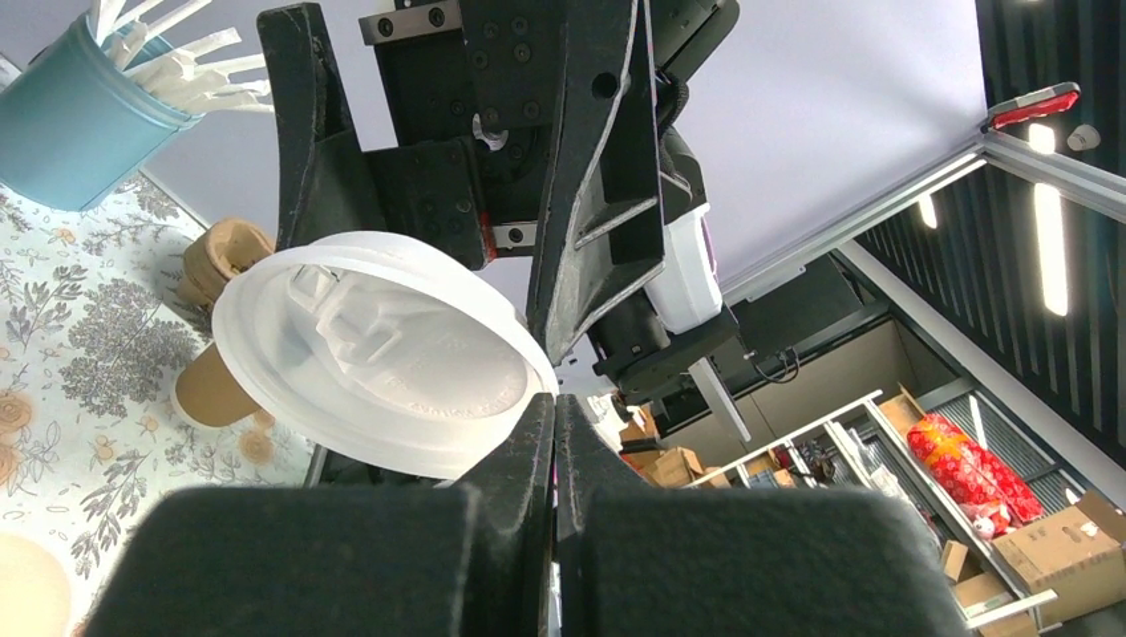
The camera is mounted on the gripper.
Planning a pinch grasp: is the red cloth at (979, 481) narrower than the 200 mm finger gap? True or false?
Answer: False
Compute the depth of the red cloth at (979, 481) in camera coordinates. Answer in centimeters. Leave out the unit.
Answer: 356.1
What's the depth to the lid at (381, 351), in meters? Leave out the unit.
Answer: 0.163
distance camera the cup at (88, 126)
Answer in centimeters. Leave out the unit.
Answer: 47.6
